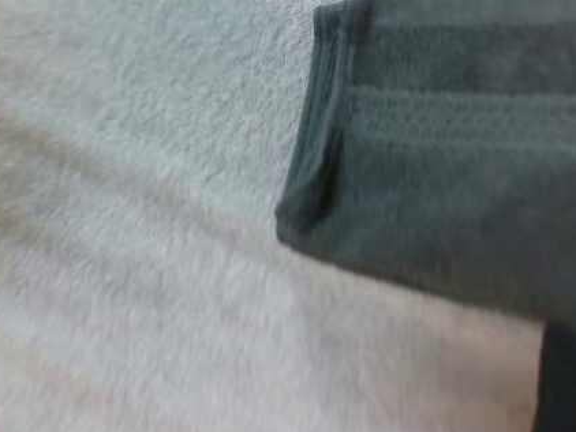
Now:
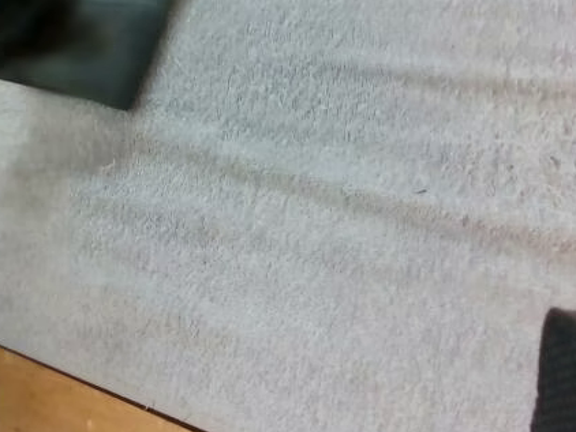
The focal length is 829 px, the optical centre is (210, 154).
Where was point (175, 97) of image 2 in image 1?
[132, 110]
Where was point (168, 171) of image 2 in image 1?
[119, 204]
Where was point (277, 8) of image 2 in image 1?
[270, 19]
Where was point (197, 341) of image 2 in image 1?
[144, 429]
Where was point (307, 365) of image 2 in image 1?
out of view
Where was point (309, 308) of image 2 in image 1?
[287, 415]
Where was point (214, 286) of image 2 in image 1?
[170, 364]
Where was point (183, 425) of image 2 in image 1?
out of view
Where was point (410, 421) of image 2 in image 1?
out of view
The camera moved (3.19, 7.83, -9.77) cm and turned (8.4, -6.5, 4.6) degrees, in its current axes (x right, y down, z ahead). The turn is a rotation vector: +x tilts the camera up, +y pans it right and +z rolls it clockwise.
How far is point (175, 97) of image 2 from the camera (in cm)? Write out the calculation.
Same point in image 1: (132, 110)
Lens distortion: small
Corrected for the turn = (132, 110) rotated by (-8.4, 6.5, -4.6) degrees = (228, 234)
Parallax in y = 234 - 97 = 137 px
Pixels from centre = 234 - 154 = 80 px
Depth = (focal length × move down - pixels from centre × move ahead) / parallax = (829 × 7.83 - 80 × (-9.77)) / 137 = (6491.07 - (-781.6)) / 137 = 7272.67 / 137 = 53.1 cm
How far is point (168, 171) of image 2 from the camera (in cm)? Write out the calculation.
Same point in image 1: (119, 204)
Lens distortion: small
Corrected for the turn = (119, 204) rotated by (-8.4, 6.5, -4.6) degrees = (222, 331)
Parallax in y = 331 - 171 = 160 px
Pixels from centre = 331 - 154 = 177 px
Depth = (focal length × move down - pixels from centre × move ahead) / parallax = (829 × 7.83 - 177 × (-9.77)) / 160 = (6491.07 - (-1729.29)) / 160 = 8220.36 / 160 = 51.4 cm
